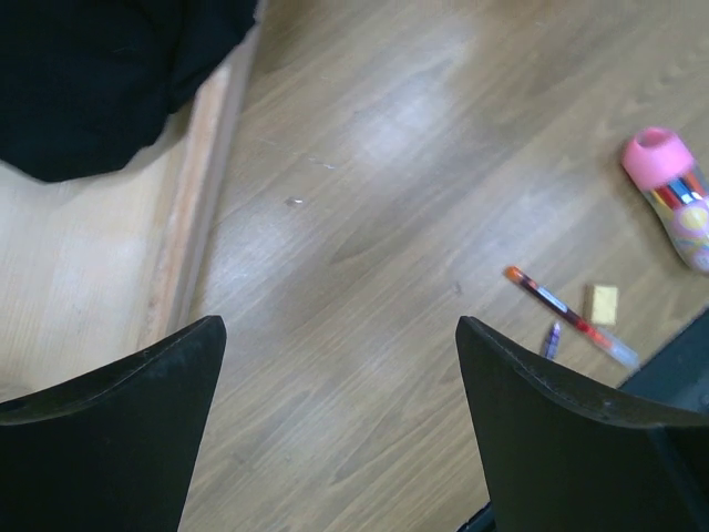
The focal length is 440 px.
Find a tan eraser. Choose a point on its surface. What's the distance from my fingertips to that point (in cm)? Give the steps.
Where the fingertips would meet: at (338, 326), depth: about 14.9 cm
Tan eraser: at (602, 304), depth: about 36.6 cm
Forward = object depth - fingertip depth = 36.6 - 14.9 = 21.7 cm
Right of the fingertips: about 21.4 cm
Down from the fingertips: about 0.9 cm
Distance = sqrt(forward^2 + right^2 + down^2) = sqrt(21.7^2 + 21.4^2 + 0.9^2) = 30.5 cm
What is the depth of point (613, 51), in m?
0.370
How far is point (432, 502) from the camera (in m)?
0.367
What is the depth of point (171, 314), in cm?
28.8
